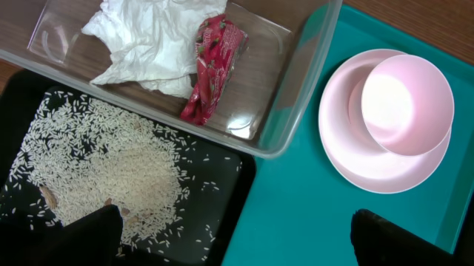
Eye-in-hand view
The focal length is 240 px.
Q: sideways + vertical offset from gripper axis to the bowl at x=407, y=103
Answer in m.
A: Right: 0.235m; down: 0.036m
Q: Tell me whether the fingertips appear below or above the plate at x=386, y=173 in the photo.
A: Below
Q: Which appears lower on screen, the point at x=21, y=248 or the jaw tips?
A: The point at x=21, y=248
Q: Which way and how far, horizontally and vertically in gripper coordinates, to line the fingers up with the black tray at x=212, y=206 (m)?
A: Left: 0.031m; down: 0.141m
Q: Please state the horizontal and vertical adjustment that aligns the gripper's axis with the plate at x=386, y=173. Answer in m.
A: Right: 0.200m; down: 0.118m
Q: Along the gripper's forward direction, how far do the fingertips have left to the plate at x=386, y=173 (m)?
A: Approximately 0.196m
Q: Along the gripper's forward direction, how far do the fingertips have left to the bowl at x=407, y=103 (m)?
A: Approximately 0.244m
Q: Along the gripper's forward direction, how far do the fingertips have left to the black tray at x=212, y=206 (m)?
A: Approximately 0.158m
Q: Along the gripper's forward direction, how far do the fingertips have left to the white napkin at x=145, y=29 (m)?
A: Approximately 0.211m
